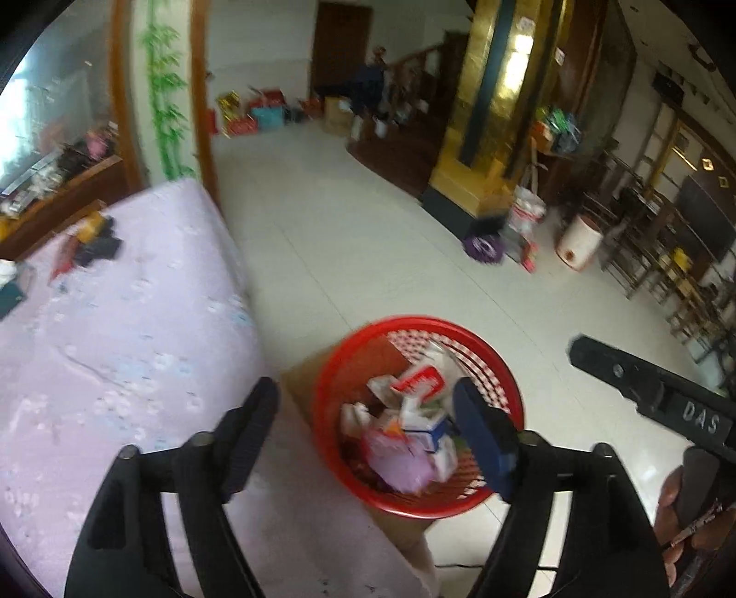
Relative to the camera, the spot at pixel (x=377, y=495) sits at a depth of 18cm.
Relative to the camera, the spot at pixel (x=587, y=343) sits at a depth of 12cm.
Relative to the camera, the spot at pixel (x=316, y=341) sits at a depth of 119cm.
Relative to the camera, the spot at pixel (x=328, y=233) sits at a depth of 167cm.
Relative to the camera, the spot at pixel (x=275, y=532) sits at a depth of 17cm.
